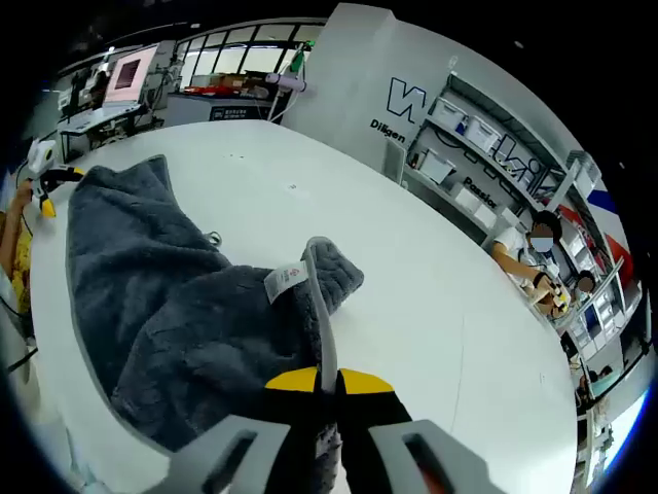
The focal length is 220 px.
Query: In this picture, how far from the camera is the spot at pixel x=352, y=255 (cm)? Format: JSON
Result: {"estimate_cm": 38.7}
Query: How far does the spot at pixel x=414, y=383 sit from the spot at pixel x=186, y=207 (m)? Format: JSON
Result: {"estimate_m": 0.455}
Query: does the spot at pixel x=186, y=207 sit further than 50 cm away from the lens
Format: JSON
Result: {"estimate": false}
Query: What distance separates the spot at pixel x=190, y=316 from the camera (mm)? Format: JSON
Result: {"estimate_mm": 182}
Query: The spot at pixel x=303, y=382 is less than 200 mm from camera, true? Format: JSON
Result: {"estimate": true}
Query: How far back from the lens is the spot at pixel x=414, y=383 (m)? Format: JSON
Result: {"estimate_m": 0.244}
